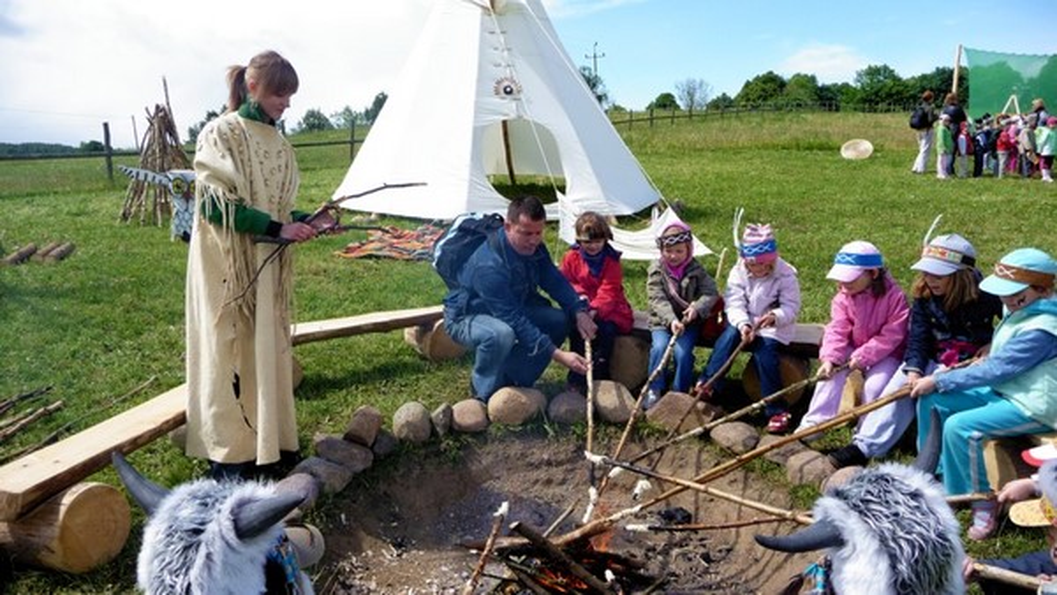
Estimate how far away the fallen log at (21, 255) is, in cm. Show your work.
Edge pixels: (0, 264), (37, 246)
Real size ≈ 39.8 cm
Apparent size = √((37 − 0)² + (264 − 246)²) = 41 px
Focal length ≈ 850 px
Distance = focal length × real size ÷ apparent size = 850 × 39.8 ÷ 41 = 825.1 cm
